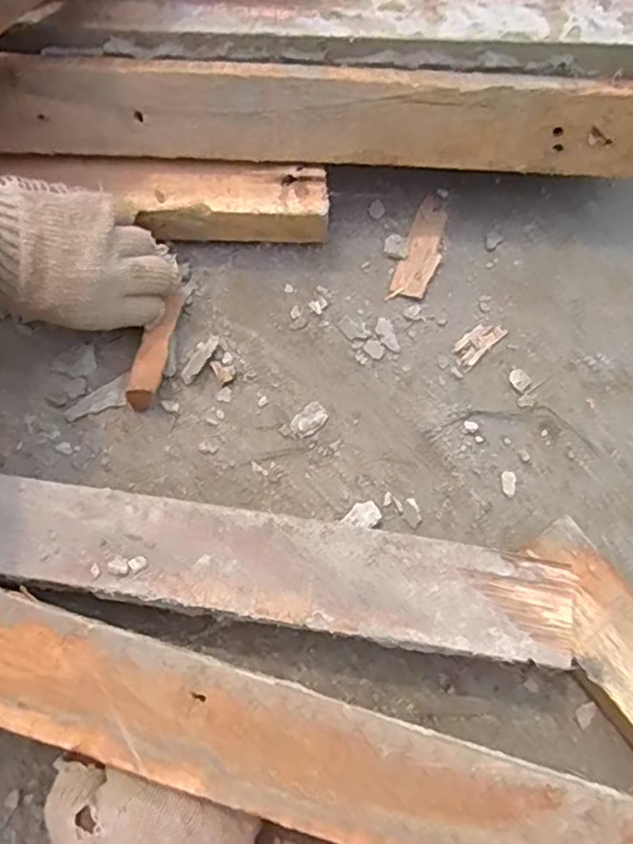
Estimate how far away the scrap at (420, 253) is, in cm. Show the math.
Opposite edges: (435, 194), (394, 298)
True size ≈ 8.8 cm
Size in pixels = √((435 − 394)² + (298 − 194)²) = 112 px
Focal length ≈ 650 px
Distance from the camera = focal length × true size / size in pixels = 650 × 8.8 / 112 = 51.1 cm
